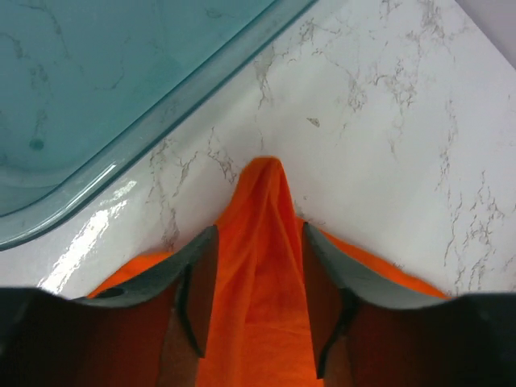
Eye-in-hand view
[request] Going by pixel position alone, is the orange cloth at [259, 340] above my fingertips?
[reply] no
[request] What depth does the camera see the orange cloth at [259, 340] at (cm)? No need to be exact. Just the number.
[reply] 25
